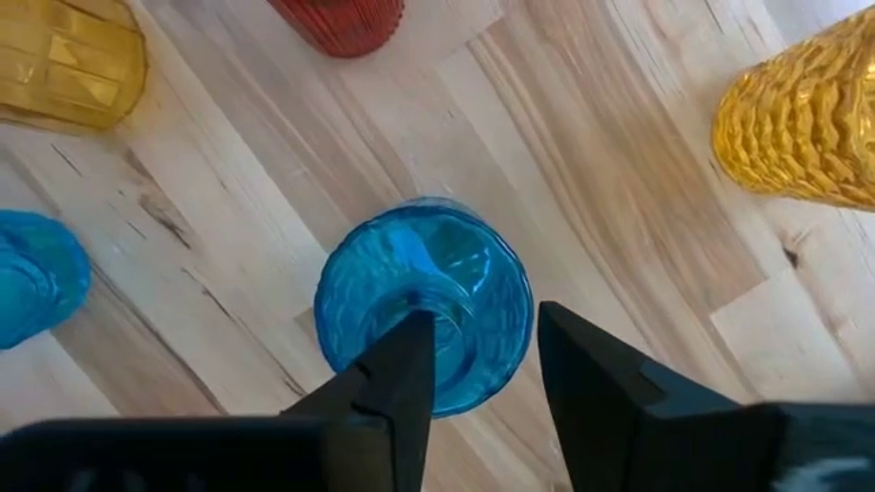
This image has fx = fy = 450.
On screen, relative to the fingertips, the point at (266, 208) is higher.
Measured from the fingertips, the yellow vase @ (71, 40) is 173 mm away.
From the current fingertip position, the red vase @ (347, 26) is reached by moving 46 mm left, 73 mm up and 78 mm forward.
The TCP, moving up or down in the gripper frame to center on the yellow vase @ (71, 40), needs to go 69 mm up.
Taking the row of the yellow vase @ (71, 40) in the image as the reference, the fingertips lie below it.
